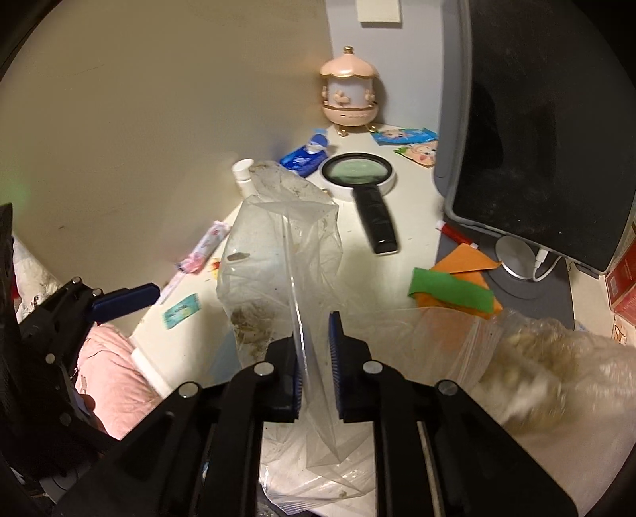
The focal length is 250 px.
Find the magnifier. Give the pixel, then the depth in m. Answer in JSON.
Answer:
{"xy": [358, 169], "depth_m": 0.327}

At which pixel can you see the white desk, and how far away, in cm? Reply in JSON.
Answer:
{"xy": [402, 274], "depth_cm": 23.9}

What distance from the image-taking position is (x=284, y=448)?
146 mm

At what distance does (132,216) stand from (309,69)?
38.8 cm

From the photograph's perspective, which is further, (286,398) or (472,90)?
(472,90)

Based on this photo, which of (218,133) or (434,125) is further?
(434,125)

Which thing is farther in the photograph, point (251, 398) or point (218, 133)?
point (218, 133)

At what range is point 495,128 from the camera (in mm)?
129

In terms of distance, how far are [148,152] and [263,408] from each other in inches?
10.26

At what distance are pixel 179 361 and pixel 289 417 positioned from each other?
20.7 centimetres

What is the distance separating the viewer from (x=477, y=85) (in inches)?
4.60

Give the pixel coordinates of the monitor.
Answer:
[545, 131]

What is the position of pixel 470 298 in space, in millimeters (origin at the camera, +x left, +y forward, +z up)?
(-140, 190, -36)

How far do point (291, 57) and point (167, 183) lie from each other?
0.29m

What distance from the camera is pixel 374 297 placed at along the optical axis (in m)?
0.23

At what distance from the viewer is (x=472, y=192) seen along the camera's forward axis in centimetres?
16.7

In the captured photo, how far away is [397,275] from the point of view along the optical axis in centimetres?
24.0

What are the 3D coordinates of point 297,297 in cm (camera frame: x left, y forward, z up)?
(1.0, 11.3, -1.8)

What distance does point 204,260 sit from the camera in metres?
0.29

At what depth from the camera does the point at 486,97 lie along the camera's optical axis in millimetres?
119
